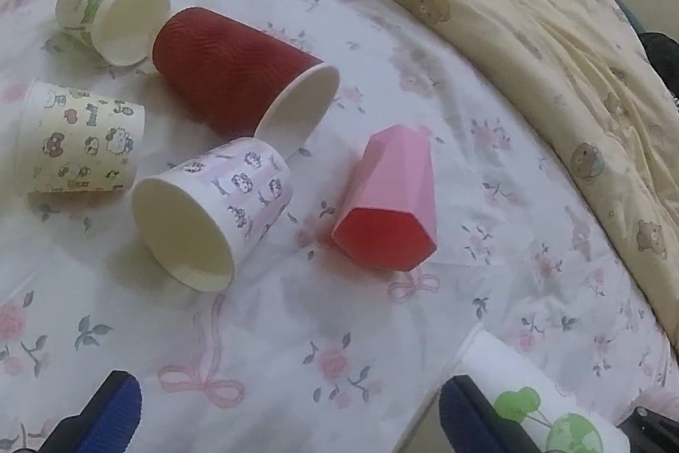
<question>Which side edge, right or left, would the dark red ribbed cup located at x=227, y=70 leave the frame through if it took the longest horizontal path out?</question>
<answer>Right.</answer>
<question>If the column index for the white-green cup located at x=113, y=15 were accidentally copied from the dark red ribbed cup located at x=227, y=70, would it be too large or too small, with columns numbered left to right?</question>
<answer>Too large.</answer>
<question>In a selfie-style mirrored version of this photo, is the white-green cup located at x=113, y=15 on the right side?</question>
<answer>Yes.</answer>
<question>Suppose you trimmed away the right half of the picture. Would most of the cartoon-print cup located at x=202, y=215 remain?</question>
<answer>Yes.</answer>
